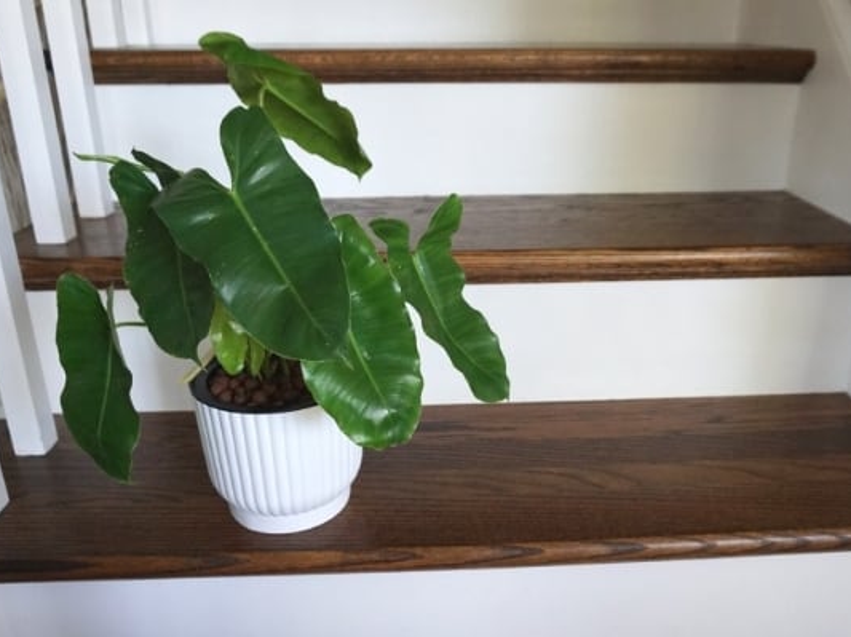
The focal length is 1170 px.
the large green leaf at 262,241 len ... 0.22 m
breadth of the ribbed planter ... 0.18 m
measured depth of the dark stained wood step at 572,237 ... 1.53 m
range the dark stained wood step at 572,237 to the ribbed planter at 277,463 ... 0.51 m
